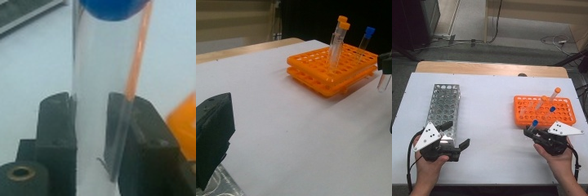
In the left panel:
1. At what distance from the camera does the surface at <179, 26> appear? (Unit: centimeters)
Looks like 35.6 centimeters.
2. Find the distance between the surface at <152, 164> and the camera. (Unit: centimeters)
Close to 7.5 centimeters.
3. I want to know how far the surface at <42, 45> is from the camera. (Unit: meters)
The surface at <42, 45> sits about 0.348 meters away.
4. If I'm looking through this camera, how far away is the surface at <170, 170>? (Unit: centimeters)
Maybe 7.7 centimeters.
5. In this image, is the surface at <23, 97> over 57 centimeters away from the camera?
No.
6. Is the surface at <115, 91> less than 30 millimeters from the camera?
No.
